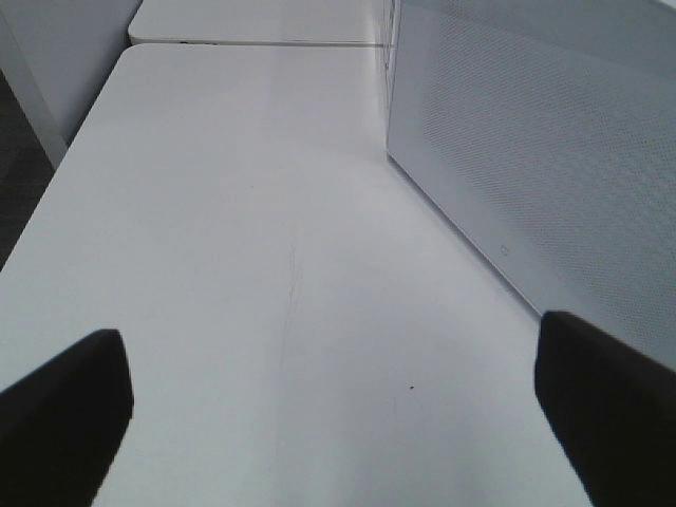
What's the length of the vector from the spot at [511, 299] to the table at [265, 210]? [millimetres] roughly 227mm
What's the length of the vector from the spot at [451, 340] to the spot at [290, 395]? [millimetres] roughly 125mm
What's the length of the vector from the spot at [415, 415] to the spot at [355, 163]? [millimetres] roughly 260mm
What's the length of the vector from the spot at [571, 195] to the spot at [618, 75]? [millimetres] roughly 81mm
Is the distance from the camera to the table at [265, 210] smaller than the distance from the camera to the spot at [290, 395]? No
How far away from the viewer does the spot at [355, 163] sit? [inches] It's 20.6in away.
